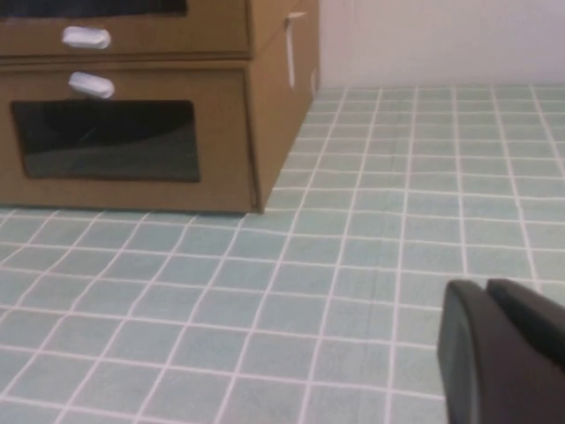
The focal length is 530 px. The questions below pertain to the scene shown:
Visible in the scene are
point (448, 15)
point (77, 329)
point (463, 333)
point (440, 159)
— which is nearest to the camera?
point (463, 333)

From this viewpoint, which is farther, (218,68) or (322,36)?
(322,36)

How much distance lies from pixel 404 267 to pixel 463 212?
0.101 m

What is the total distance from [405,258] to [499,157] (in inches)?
8.40

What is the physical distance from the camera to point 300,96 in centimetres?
65.8

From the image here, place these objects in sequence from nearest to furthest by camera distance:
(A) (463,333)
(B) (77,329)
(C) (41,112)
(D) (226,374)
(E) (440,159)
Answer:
1. (A) (463,333)
2. (D) (226,374)
3. (B) (77,329)
4. (C) (41,112)
5. (E) (440,159)

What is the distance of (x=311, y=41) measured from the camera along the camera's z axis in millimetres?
698

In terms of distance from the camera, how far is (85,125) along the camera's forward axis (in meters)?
0.490

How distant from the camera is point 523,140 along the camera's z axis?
60.0cm

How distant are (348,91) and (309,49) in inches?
4.43

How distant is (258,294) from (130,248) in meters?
0.137

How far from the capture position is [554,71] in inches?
29.23

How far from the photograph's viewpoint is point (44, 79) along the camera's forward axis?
475 mm

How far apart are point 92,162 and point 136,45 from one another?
0.127 meters

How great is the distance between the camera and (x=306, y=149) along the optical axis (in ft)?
2.036

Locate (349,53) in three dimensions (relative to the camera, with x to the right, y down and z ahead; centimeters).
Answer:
(10.7, -23.9, 77.6)

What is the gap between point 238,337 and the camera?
14.48 inches

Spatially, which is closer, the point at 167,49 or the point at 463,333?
the point at 463,333

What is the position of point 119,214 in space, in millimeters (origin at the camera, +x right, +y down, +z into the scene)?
(-153, -4, 524)

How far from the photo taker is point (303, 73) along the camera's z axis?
66.5cm

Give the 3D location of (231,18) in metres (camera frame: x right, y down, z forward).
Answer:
(-0.034, -0.154, 0.415)

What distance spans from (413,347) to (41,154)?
38.3cm

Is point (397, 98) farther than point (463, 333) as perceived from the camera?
Yes
